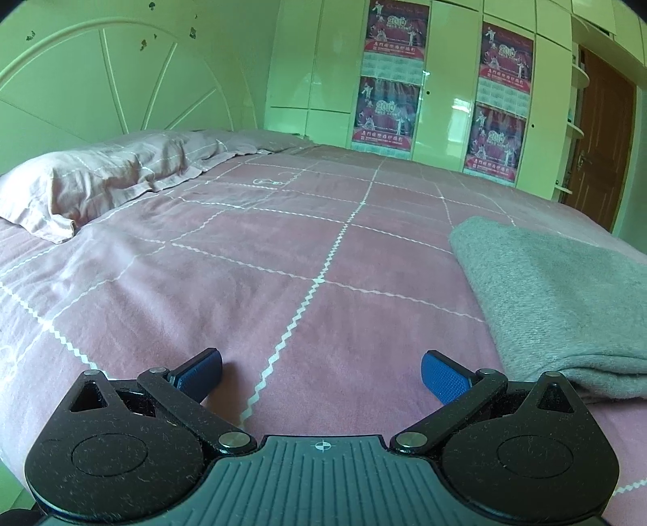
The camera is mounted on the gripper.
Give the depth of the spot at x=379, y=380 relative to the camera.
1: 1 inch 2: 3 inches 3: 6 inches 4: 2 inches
3
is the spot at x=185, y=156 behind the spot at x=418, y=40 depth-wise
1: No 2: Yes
1
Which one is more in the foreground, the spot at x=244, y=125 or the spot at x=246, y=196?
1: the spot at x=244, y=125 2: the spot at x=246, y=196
2
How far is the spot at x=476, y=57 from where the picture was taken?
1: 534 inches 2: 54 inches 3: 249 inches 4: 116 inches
2
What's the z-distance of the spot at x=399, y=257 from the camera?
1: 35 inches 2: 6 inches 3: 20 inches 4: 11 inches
4
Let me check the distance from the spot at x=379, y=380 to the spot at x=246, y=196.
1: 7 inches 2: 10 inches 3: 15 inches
3
